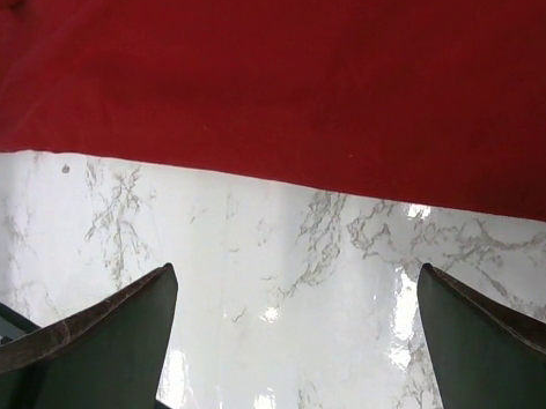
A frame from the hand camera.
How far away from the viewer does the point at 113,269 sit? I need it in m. 0.317 m
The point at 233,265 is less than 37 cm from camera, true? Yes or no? yes
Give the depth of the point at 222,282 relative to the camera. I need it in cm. 25.2 cm
